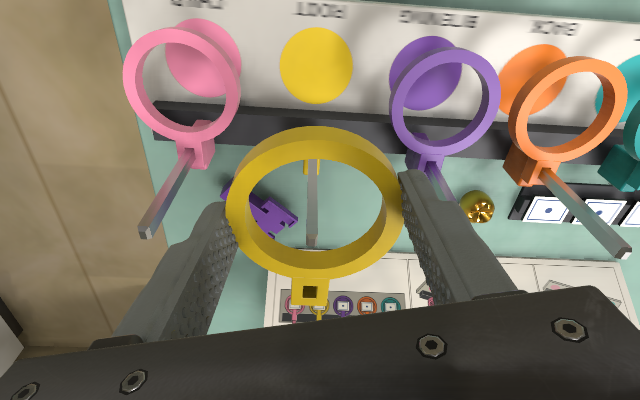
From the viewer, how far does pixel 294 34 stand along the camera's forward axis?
0.268 metres

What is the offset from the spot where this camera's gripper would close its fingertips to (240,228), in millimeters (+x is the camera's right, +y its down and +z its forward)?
(-31, 9, -5)

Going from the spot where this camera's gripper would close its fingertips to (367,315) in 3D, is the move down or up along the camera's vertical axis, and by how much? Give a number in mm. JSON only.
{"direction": "down", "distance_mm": 18}

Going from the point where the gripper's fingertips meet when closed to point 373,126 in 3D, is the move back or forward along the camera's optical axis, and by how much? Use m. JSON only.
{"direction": "forward", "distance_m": 0.141}

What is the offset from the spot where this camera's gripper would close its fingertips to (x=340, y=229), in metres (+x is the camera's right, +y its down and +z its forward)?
(0.025, 0.030, 0.248)

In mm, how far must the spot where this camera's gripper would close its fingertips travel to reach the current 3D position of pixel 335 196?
222

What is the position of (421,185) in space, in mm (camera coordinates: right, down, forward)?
(37, -5, 129)

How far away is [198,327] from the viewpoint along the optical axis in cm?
10.8

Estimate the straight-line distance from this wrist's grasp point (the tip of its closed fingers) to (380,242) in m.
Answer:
0.032

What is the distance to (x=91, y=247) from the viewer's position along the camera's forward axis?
1574mm

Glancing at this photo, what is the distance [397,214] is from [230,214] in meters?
0.068

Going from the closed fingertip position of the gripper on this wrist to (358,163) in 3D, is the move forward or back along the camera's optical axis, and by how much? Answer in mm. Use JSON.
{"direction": "back", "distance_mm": 22}

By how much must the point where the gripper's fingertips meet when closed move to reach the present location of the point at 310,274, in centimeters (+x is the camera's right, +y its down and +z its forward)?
(-0.2, 3.2, 1.2)

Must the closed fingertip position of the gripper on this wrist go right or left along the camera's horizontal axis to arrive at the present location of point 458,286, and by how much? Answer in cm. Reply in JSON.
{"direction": "right", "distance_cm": 3.5}

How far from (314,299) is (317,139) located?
0.284ft

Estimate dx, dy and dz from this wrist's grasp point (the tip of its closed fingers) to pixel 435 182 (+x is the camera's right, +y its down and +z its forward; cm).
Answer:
(8.2, -1.5, 9.3)

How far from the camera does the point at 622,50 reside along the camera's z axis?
27.8 cm

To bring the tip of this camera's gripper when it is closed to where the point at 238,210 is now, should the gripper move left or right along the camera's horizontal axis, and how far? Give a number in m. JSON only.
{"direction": "left", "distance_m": 0.031}

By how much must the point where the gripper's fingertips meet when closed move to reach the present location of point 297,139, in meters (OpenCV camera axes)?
(-0.006, -0.024, -0.027)

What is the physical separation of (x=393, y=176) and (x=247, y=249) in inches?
2.75
